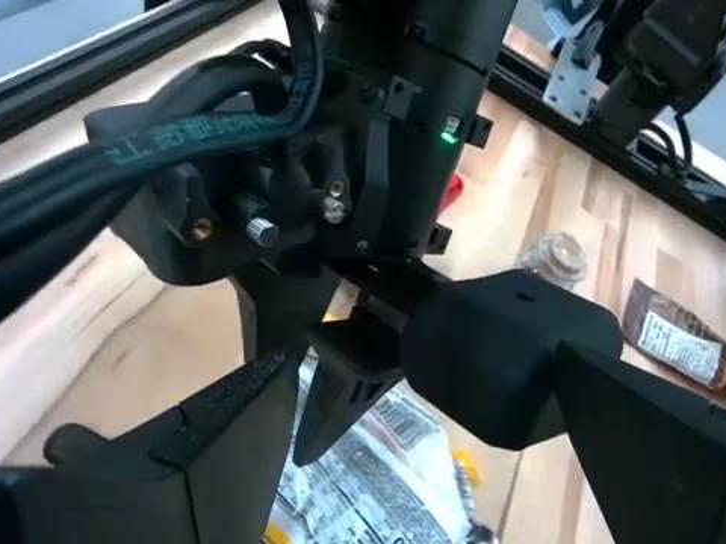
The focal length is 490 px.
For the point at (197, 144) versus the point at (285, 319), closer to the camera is the point at (197, 144).
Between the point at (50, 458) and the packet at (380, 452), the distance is 0.144 metres.
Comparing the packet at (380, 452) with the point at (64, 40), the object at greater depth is the point at (64, 40).
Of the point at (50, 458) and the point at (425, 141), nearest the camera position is the point at (425, 141).
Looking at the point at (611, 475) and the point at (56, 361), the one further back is the point at (56, 361).
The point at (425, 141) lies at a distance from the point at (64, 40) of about 1.911 metres.
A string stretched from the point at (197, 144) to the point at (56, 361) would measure 0.201 metres.
